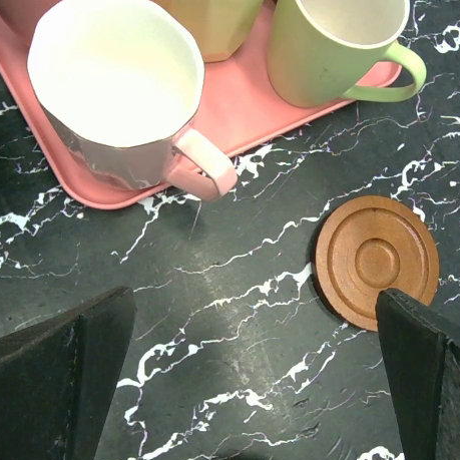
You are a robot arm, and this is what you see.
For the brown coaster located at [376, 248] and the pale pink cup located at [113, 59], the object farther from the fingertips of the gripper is the brown coaster.
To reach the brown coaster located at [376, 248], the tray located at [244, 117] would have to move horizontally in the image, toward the right.
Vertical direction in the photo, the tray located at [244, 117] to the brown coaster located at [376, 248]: down.
